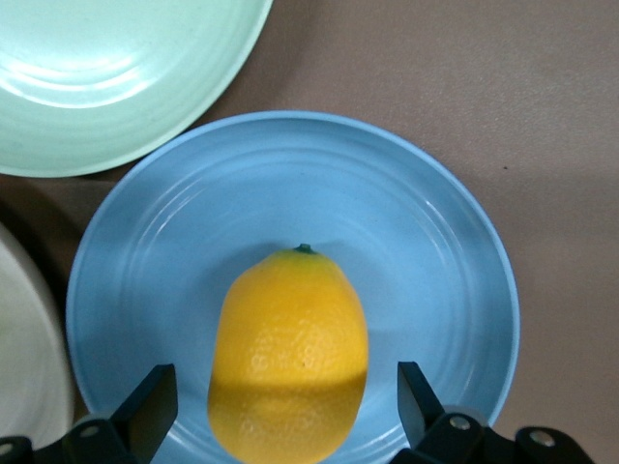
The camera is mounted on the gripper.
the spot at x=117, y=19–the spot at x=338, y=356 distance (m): 0.16
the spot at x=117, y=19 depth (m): 0.15
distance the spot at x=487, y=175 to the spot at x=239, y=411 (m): 0.14
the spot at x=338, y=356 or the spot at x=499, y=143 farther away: spot at x=499, y=143
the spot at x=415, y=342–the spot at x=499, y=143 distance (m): 0.10
